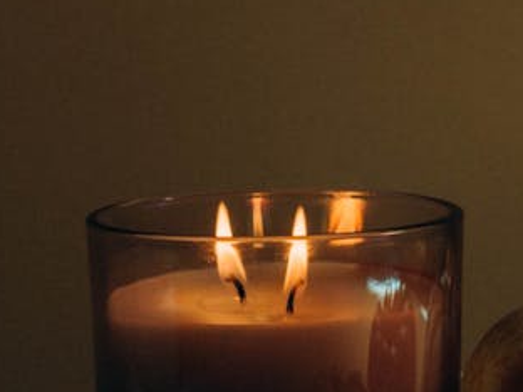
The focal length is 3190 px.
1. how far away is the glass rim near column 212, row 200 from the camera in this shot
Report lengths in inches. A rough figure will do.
The depth is 34 inches.
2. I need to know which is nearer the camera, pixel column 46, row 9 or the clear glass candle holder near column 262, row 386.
Pretty sure it's the clear glass candle holder near column 262, row 386.
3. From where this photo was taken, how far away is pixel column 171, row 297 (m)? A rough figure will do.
I'd estimate 0.79 metres.
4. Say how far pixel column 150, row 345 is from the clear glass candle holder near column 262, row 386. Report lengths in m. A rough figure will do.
My estimate is 0.03 metres.
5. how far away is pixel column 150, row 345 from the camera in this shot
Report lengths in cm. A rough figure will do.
Pixel column 150, row 345 sits about 79 centimetres away.
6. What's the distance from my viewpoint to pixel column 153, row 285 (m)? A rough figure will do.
The camera is 0.80 metres from pixel column 153, row 285.
